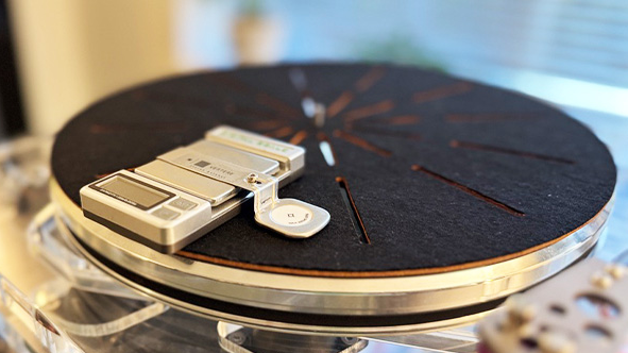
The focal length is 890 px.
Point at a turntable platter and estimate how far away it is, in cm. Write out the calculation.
Position in the image: (374, 183)
Endpoints: (55, 174), (608, 200)
Apparent size = √((608 − 55)² + (200 − 174)²) = 554 px
True size ≈ 29.3 cm
Depth = focal length × true size ÷ apparent size = 890 × 29.3 ÷ 554 = 47.1 cm
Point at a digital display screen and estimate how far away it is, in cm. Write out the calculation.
Position in the image: (133, 191)
Endpoints: (95, 184), (173, 196)
Apparent size = √((173 − 95)² + (196 − 184)²) = 79 px
True size ≈ 3.8 cm
Depth = focal length × true size ÷ apparent size = 890 × 3.8 ÷ 79 = 42.8 cm
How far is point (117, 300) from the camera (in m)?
0.476
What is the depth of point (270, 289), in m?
0.395
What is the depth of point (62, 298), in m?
0.478
